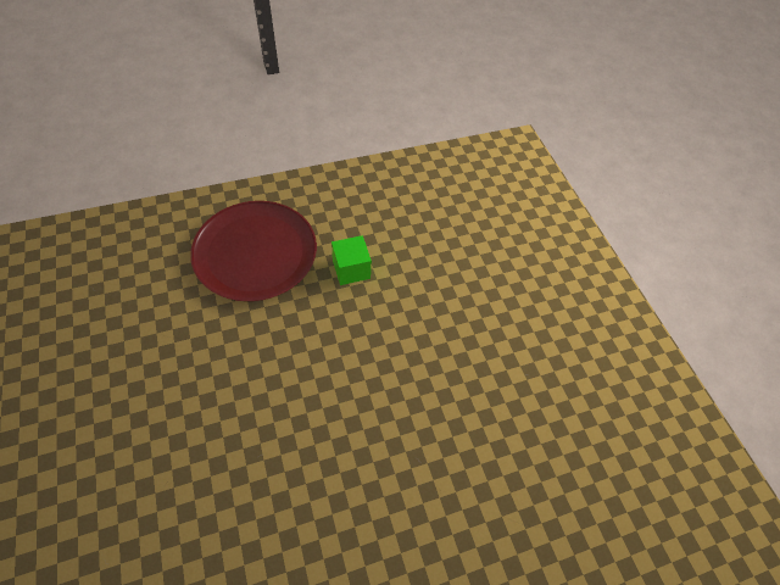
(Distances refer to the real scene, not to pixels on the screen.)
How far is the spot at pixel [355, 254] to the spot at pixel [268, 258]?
10.6 centimetres
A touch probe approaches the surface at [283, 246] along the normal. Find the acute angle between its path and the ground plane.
90°
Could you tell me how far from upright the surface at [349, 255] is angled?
90°
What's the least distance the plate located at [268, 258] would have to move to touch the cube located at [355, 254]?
1.9 centimetres
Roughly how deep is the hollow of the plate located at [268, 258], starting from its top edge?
0.8 centimetres
